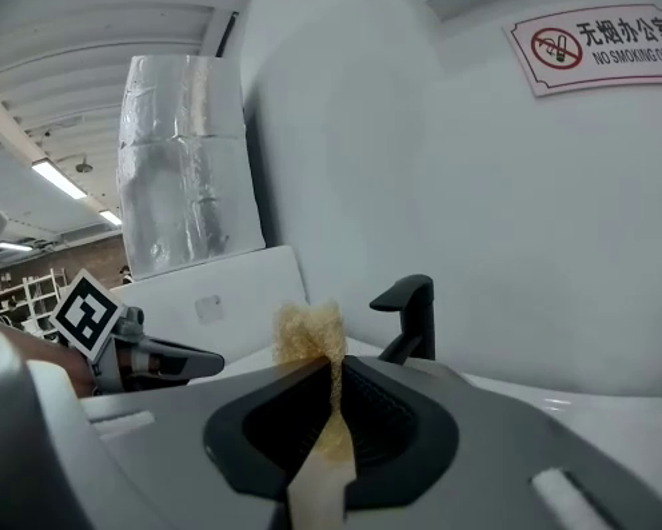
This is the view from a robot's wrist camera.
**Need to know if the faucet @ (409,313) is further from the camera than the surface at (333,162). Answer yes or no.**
No

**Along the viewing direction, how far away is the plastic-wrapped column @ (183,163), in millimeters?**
Along the camera's viewing axis, the plastic-wrapped column @ (183,163) is 429 mm out.

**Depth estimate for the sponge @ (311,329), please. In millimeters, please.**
The distance between the camera and the sponge @ (311,329) comes out to 115 mm.

